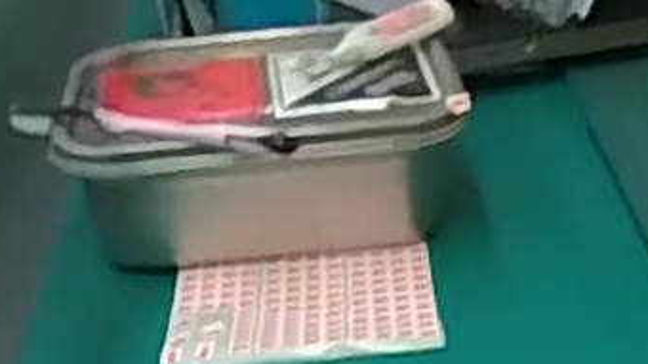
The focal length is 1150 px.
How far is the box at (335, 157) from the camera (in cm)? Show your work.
Edge pixels: (45, 146), (472, 105)
True size ≈ 26.4 cm
Size in the image = √((472 − 45)² + (146 − 105)²) = 429 px
Depth = focal length × true size / size in the image = 1150 × 26.4 / 429 = 70.8 cm
